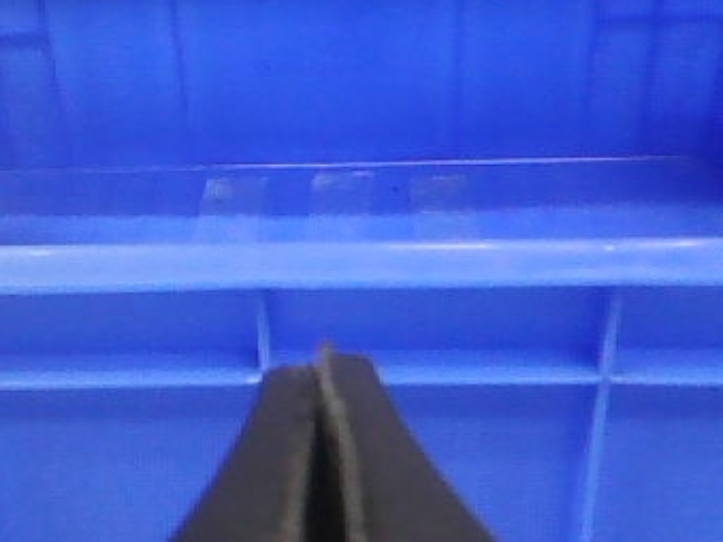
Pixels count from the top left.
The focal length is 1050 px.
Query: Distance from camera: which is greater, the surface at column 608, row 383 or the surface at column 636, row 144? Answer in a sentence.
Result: The surface at column 636, row 144, it's more distant.
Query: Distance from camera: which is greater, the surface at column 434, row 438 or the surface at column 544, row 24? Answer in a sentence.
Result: The surface at column 544, row 24, it's more distant.
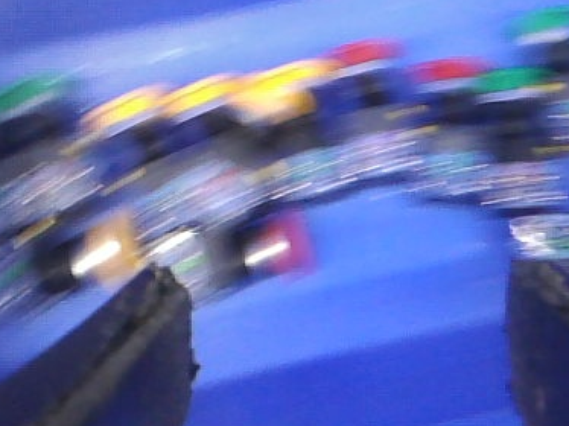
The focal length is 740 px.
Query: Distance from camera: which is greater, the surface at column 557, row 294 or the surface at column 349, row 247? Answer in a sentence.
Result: The surface at column 349, row 247, it's more distant.
